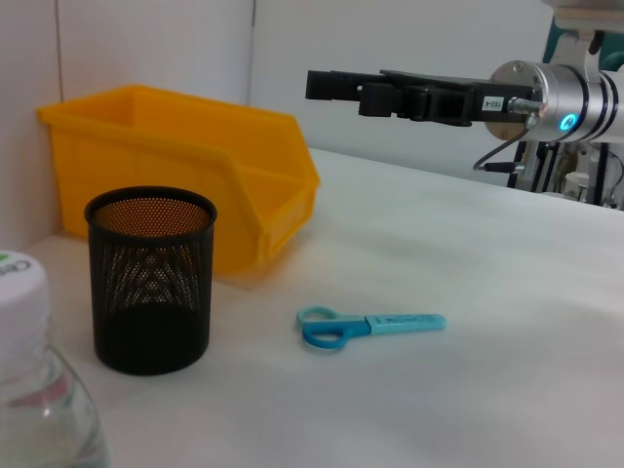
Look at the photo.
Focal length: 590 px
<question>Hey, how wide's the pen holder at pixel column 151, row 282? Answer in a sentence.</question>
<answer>The pen holder at pixel column 151, row 282 is approximately 7.6 centimeters in width.</answer>
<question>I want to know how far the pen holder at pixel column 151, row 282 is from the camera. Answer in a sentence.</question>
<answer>The camera sees the pen holder at pixel column 151, row 282 at a depth of 37.2 centimeters.</answer>
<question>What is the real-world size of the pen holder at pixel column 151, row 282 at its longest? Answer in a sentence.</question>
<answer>The longest side of the pen holder at pixel column 151, row 282 is approximately 12.8 centimeters.</answer>
